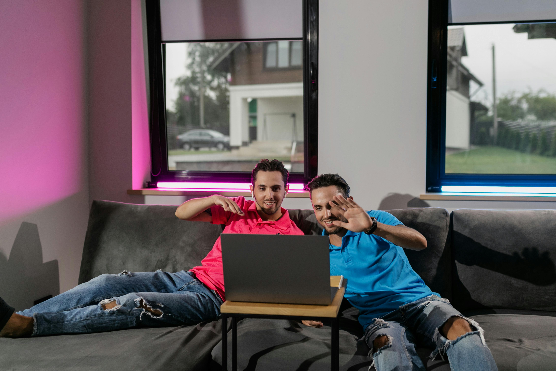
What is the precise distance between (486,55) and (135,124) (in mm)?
2283

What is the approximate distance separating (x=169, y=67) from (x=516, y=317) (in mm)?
2529

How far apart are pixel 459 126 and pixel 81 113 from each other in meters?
2.43

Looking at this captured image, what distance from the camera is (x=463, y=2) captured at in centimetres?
247

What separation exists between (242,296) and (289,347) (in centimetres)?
38

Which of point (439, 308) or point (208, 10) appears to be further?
point (208, 10)

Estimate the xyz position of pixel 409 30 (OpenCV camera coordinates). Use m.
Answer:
(0.77, -0.90, 2.38)

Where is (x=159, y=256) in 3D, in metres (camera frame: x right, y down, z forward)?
(-0.62, 0.37, 2.14)

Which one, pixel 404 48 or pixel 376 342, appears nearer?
pixel 376 342

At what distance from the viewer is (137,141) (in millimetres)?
2723

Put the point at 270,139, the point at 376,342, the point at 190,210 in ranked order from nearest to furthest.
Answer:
the point at 376,342 < the point at 190,210 < the point at 270,139

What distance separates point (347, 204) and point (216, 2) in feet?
6.03

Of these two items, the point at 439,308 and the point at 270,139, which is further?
the point at 270,139

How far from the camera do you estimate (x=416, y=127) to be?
2396 mm

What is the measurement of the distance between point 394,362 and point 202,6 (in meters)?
2.41

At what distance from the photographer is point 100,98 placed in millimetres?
2684

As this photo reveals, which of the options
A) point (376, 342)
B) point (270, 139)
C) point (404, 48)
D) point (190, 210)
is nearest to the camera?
point (376, 342)

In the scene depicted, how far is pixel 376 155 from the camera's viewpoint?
244cm

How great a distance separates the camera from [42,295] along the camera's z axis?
2385mm

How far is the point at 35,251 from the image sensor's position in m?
2.33

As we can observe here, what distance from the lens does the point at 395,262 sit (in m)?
1.71

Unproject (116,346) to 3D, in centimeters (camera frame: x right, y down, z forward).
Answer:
(-59, 59, 149)

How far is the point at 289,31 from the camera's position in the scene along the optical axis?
105 inches
